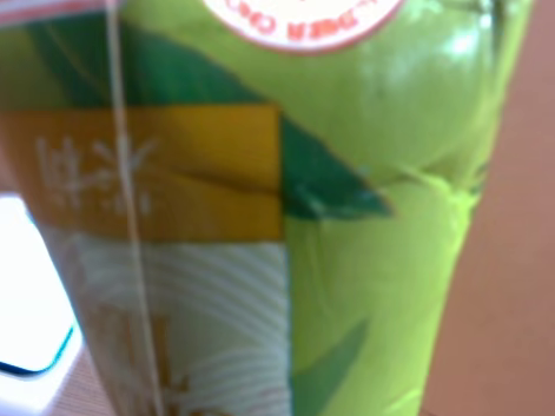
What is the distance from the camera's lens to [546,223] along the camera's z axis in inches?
11.88

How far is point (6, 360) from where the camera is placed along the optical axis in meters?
0.223

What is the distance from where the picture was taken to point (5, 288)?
233 millimetres

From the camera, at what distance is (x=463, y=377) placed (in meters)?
0.452

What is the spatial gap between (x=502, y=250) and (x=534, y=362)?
0.618 feet

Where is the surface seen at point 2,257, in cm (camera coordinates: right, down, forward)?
(-17.2, 3.1, 23.6)

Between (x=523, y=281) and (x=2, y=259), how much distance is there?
1.365 ft

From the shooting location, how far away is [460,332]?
0.409 m

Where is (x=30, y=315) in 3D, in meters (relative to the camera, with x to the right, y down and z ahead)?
(-0.155, 0.067, 0.236)

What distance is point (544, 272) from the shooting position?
1.115 ft

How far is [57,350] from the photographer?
23.9cm

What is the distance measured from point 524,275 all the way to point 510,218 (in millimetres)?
78

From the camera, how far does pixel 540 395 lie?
45.0 cm

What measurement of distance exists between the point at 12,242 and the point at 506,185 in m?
0.342

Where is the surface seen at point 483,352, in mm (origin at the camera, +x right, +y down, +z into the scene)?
(230, 162, 424)

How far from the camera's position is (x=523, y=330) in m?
0.396

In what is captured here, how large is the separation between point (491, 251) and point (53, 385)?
346mm
